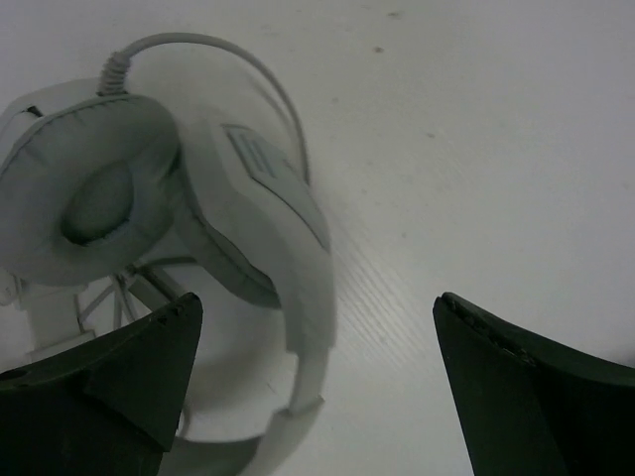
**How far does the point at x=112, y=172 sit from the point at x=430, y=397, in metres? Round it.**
They're about 0.26 m apart.

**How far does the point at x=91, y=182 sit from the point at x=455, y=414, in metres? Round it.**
They're about 0.29 m apart.

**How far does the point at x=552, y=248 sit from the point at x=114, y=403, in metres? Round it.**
They're about 0.31 m apart.

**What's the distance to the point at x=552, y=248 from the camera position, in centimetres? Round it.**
30 cm.

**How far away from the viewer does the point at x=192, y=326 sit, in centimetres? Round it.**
Depth: 14 cm.

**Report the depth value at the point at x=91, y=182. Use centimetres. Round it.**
About 18 cm.

